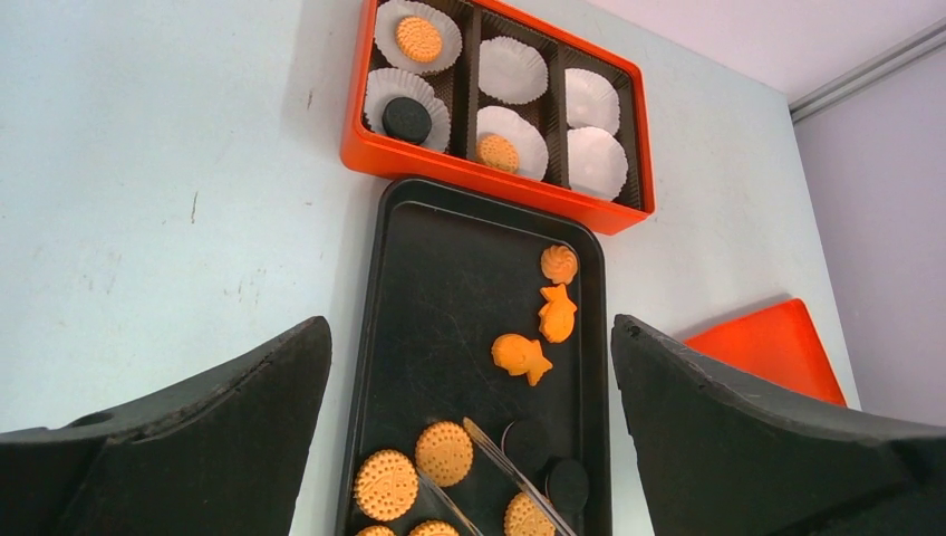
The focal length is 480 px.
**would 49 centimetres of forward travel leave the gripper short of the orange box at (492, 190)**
no

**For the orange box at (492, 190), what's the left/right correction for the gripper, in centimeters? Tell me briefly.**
Just about 2 centimetres right.

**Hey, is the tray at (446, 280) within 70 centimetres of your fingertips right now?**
yes

